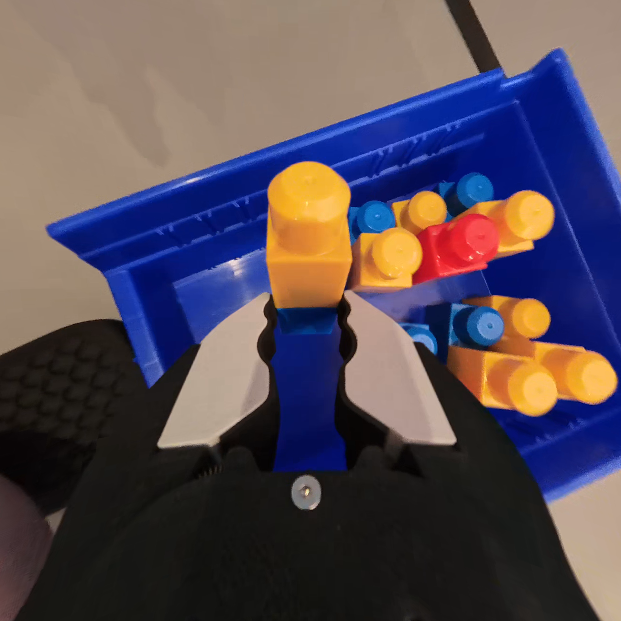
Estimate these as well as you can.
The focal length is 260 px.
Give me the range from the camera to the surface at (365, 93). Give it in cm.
24 cm

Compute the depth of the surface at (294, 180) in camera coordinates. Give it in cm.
8 cm

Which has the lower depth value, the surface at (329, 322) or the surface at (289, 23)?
the surface at (329, 322)

